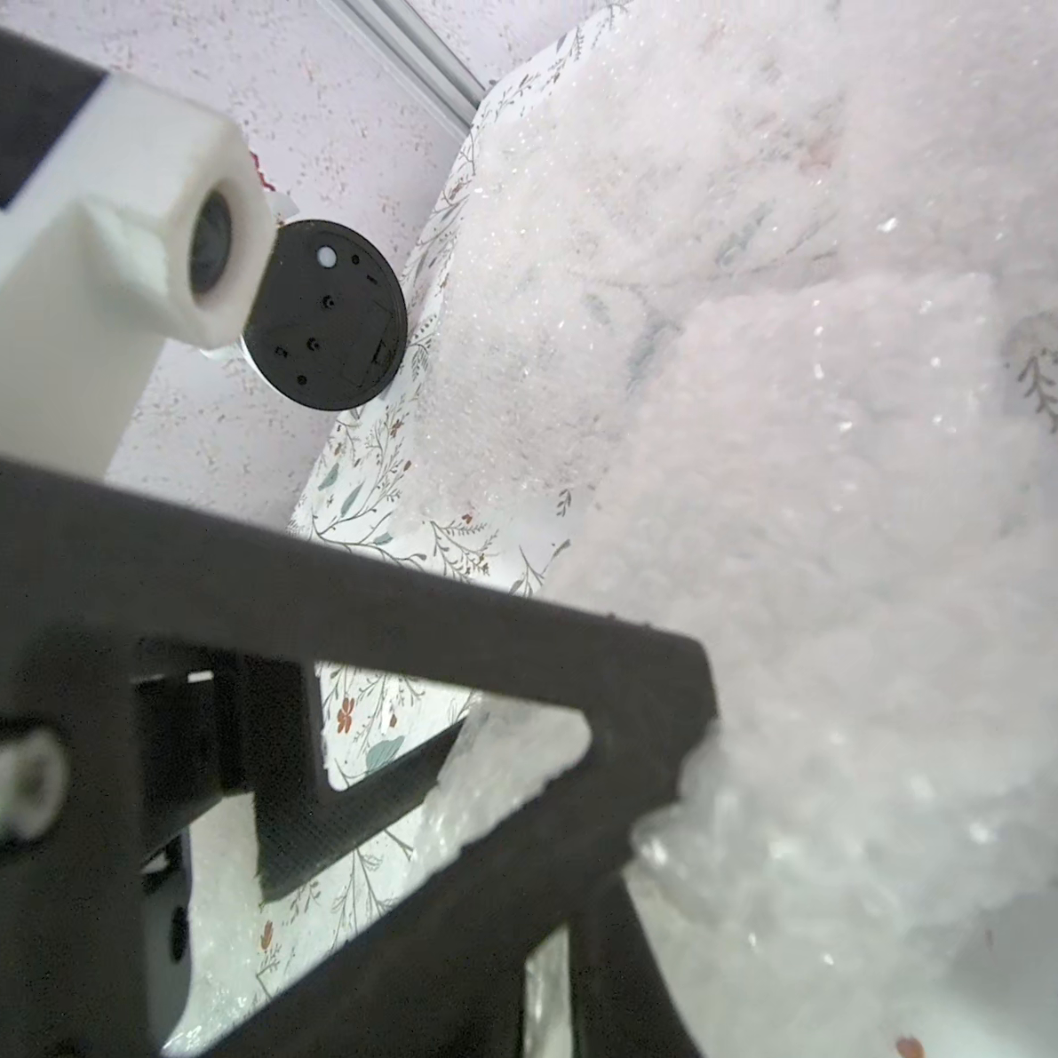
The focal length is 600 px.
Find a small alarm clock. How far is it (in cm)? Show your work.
Position in the image: (324, 314)
Edges: (302, 405), (361, 234)
Size in pixels = sqrt((361 - 302)**2 + (405 - 234)**2) = 181 px
True size ~ 11.9 cm
Distance = focal length * true size / size in pixels = 600 * 11.9 / 181 = 39.4 cm
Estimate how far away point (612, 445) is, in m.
0.247
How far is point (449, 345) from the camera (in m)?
0.396
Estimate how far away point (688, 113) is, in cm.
28.9
